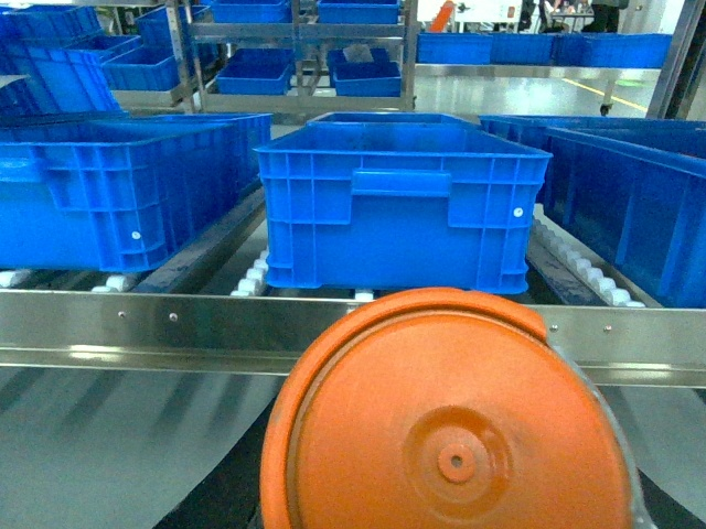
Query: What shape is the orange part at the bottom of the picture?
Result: Round, like a disc
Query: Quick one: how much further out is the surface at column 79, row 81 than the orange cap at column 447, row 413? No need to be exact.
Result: 1067mm, approximately.
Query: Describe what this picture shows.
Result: Blue plastic crates sit on metal racks in an indoor workspace, with a large orange part of the gripper close to the camera.
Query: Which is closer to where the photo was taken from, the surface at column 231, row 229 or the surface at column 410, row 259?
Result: The surface at column 410, row 259, by the look of it.
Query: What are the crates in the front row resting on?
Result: The crates in the front row are resting on a rack with rows of small white rollers.
